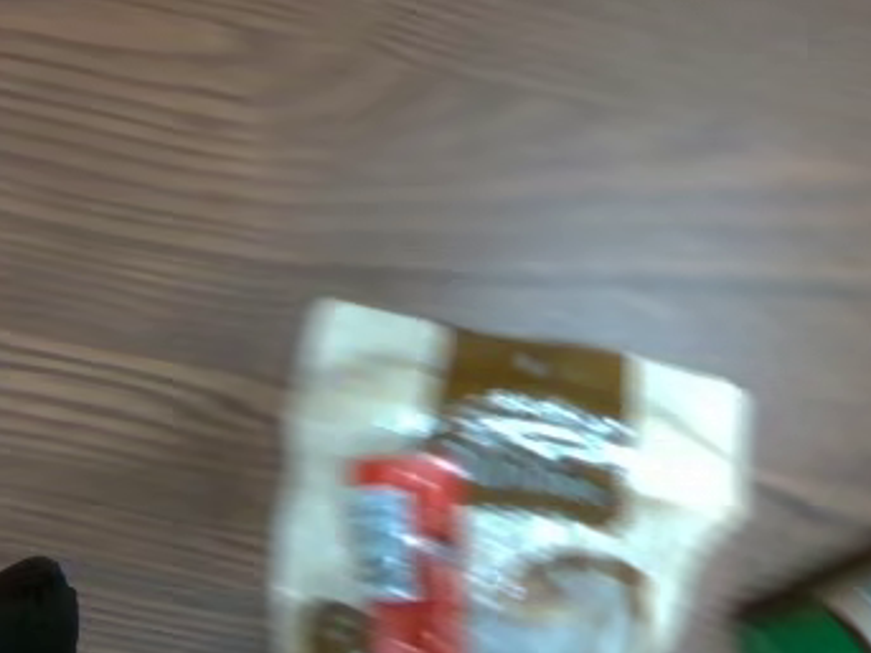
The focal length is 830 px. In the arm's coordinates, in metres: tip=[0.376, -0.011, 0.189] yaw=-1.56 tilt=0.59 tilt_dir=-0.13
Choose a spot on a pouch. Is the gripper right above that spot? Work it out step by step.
Pouch: at (498, 542)
Where the gripper would land: (445, 489)
Offset right in the picture: about 0.017 m
Offset up in the picture: about -0.016 m
Picture right, in the arm's axes = (cos(yaw), sin(yaw)) = (cos(-1.56), sin(-1.56)) = (0.011, -1.000)
Picture up, in the arm's axes = (-sin(yaw), cos(yaw)) = (1.000, 0.011)
Move = offset right * picture right + offset up * picture up = 0.017 * (0.011, -1.000) + (-0.016) * (1.000, 0.011) = (-0.016, -0.017) m
Goal = tip + move = (0.376, -0.011) + (-0.016, -0.017) = (0.360, -0.028) m
Length of the move = sqrt((-0.016)^2 + (-0.017)^2) = 0.023 m
Lined up (within 0.02 m)? 0.023 >= 0.02, so no
